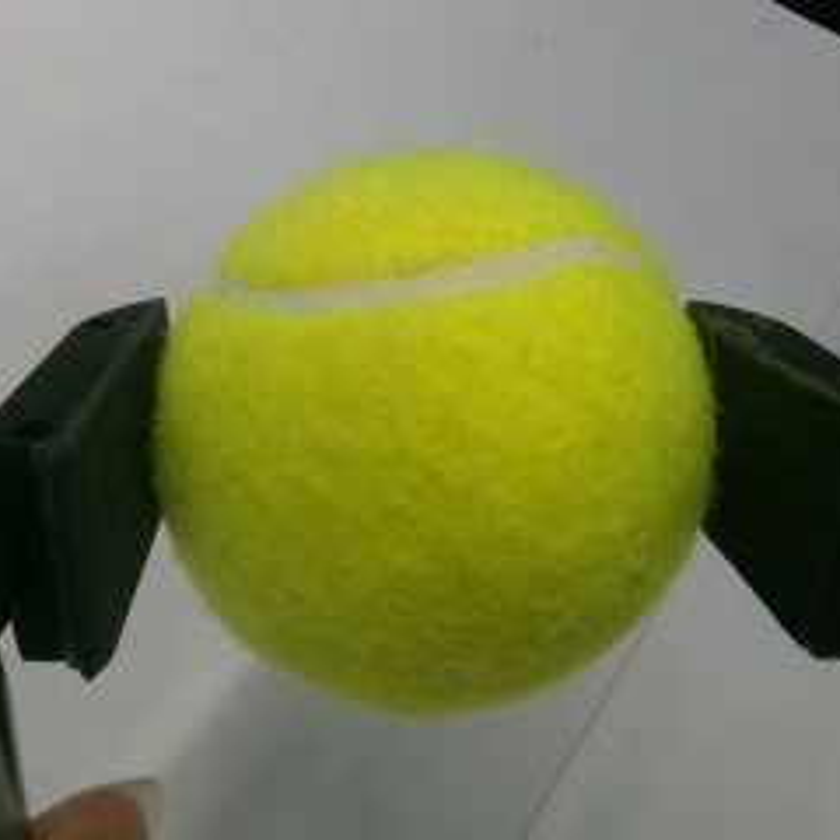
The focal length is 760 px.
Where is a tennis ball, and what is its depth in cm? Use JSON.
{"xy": [432, 432], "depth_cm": 7.5}
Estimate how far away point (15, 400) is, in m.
0.08
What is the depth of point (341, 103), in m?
0.27
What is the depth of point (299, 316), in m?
0.08
